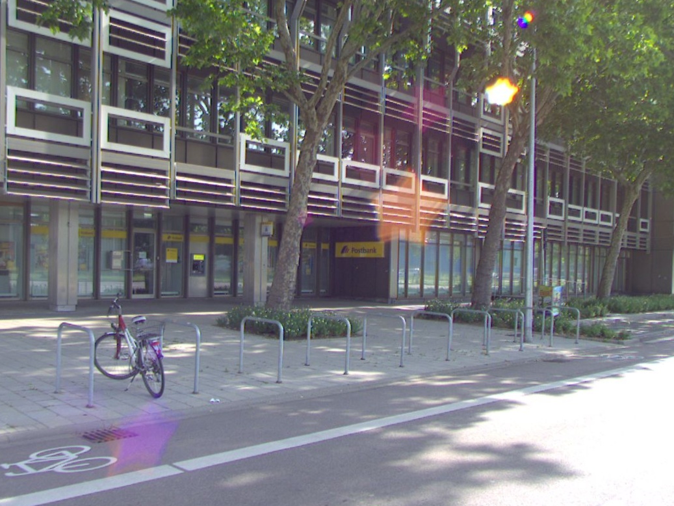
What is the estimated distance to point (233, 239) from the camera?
25460 millimetres

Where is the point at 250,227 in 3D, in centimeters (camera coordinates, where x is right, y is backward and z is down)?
(-308, -2276, -88)

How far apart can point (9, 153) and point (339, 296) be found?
57.6 ft

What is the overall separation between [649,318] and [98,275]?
20539 millimetres

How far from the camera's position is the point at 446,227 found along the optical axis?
103 ft

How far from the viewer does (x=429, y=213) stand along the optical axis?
30335 millimetres

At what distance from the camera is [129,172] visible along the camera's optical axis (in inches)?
666

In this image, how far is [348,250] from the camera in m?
29.3

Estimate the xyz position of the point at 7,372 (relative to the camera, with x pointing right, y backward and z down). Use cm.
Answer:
(-450, -821, 158)

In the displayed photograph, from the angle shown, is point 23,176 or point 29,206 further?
point 29,206

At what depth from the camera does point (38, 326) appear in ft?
43.1

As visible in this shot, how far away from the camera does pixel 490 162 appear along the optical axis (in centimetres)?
3539

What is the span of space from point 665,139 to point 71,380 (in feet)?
76.7

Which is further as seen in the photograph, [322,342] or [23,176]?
[23,176]

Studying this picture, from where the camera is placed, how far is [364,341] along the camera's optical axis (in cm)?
1415

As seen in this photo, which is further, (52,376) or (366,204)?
(366,204)

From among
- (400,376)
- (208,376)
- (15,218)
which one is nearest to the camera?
(208,376)

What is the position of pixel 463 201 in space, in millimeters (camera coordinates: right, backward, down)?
(5886, -32568, -2338)

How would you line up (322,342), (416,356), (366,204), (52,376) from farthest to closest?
(366,204)
(322,342)
(416,356)
(52,376)

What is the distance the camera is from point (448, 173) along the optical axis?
97.1ft

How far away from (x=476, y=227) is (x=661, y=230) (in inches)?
985

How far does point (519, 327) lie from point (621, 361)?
11.4 ft

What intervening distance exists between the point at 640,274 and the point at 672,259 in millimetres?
2202
